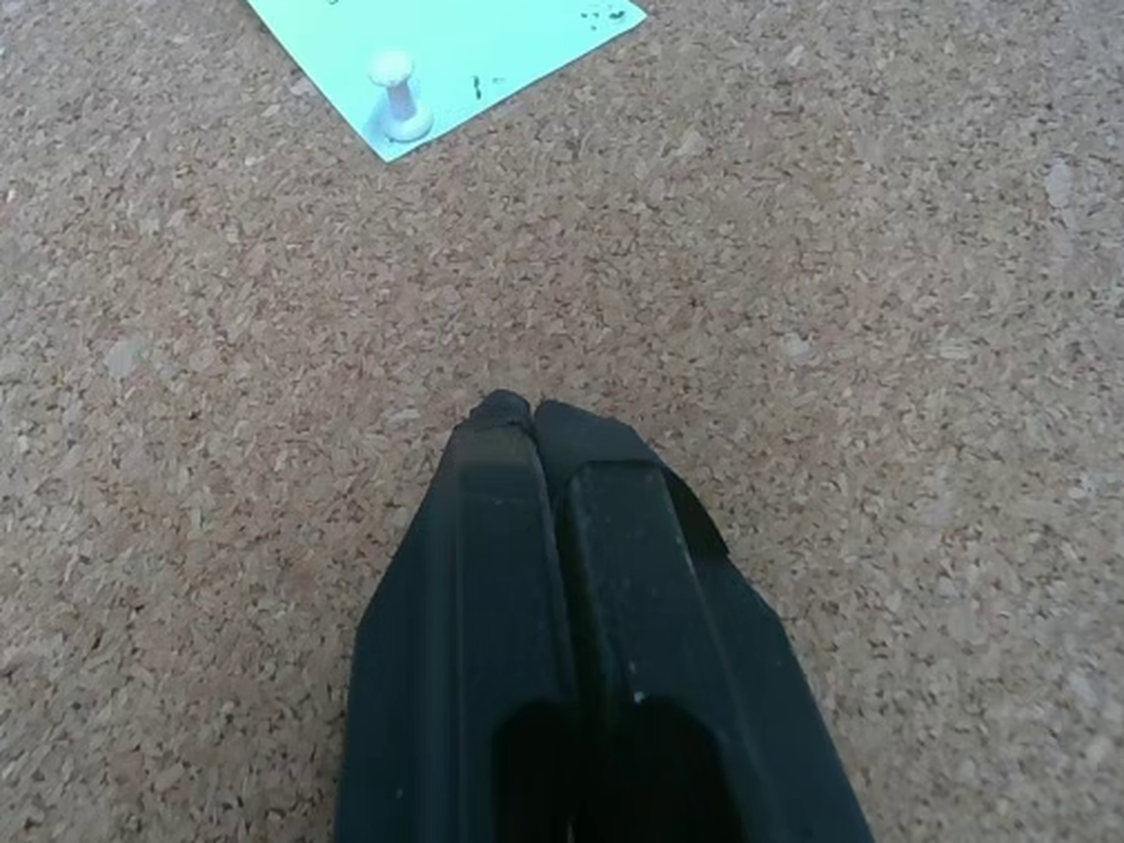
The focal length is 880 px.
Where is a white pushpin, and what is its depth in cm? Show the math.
Location: (403, 114)
Opposite edges: (392, 52), (411, 141)
Span in the image = √((411 - 392)² + (141 - 52)²) = 91 px
Physical span ≈ 1.4 cm
Depth = focal length × physical span / span in the image = 880 × 1.4 / 91 = 13.5 cm
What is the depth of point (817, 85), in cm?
13.1
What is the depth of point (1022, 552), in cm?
9.4
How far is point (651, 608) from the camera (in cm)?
6.2
